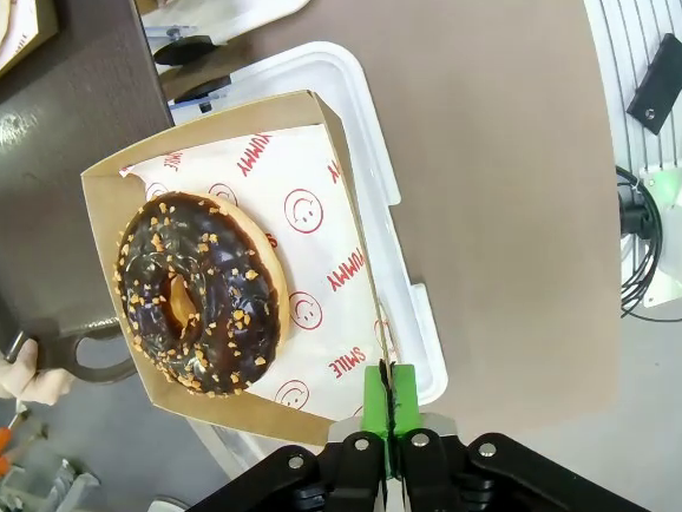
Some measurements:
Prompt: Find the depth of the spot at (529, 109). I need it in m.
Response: 0.393 meters

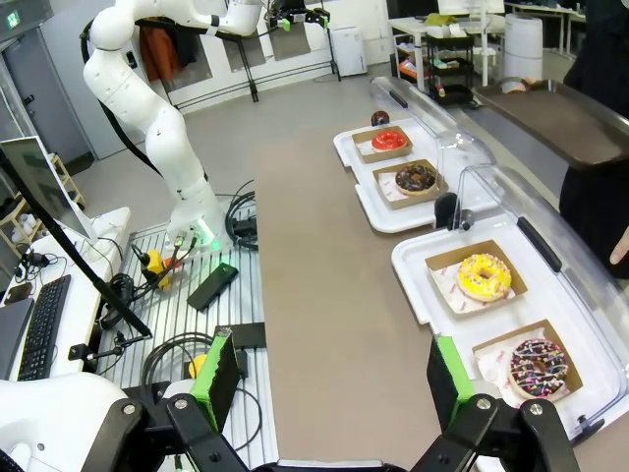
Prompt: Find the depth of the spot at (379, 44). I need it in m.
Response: 3.931 meters

